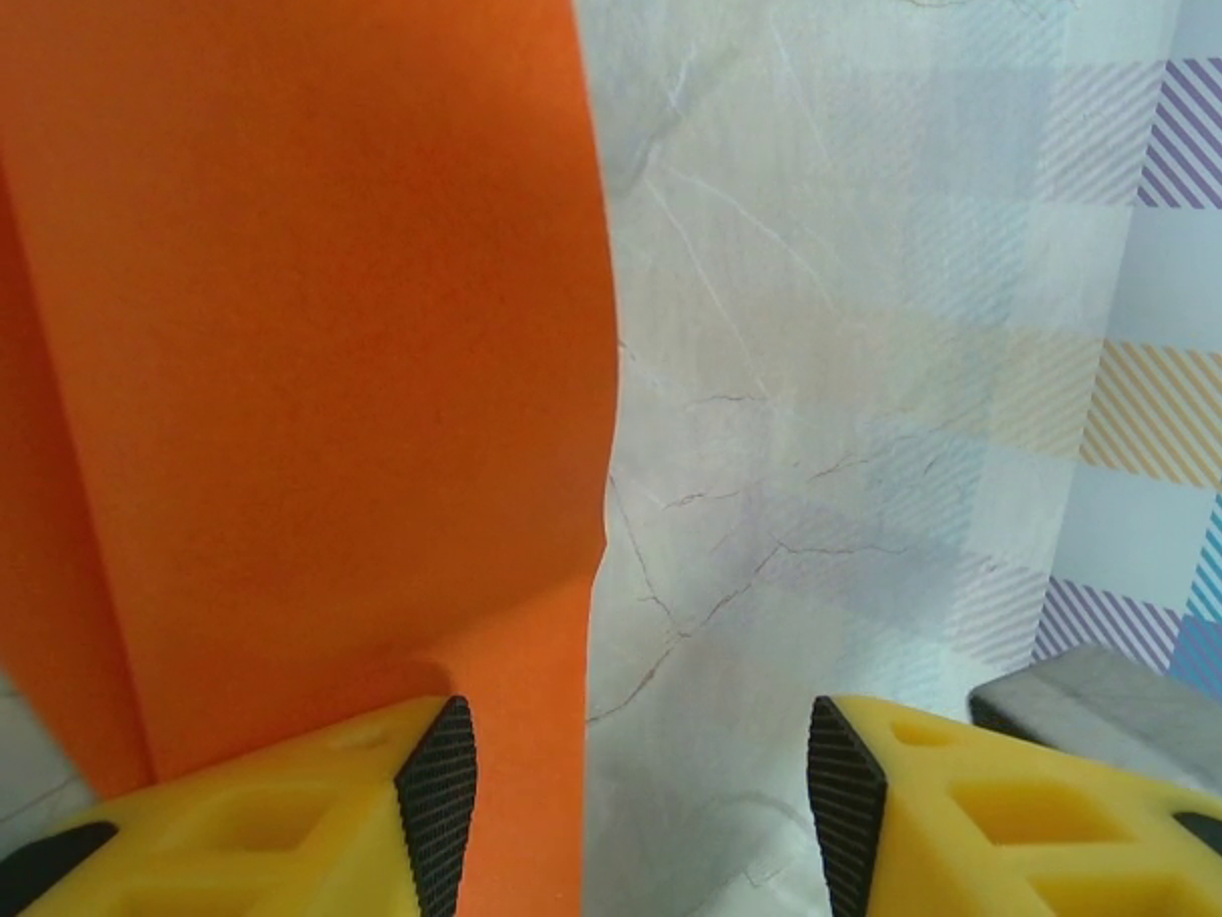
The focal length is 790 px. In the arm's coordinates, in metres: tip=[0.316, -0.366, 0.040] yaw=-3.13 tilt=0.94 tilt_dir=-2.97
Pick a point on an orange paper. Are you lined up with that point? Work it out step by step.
Orange paper: pixel (300, 314)
Where the gripper would land if lowered vertically: (519, 677)
Gap right in the picture ≈ -0.023 m
Gap up in the picture ≈ 0.051 m
Picture right, in the arm's axes = (cos(yaw), sin(yaw)) = (cos(-3.13), sin(-3.13)) = (-1.000, -0.012)
Picture up, in the arm's axes = (-sin(yaw), cos(yaw)) = (0.012, -1.000)
Move = gap right × picture right + gap up × picture up = -0.023 × (-1.000, -0.012) + 0.051 × (0.012, -1.000) = (0.024, -0.051) m
Goal = tip + move = (0.316, -0.366) + (0.024, -0.051) = (0.340, -0.417) m
Length of the move = √(0.024² + (-0.051)²) = 0.056 m
Lined up (within 0.02 m)? 0.056 ≥ 0.02, so no
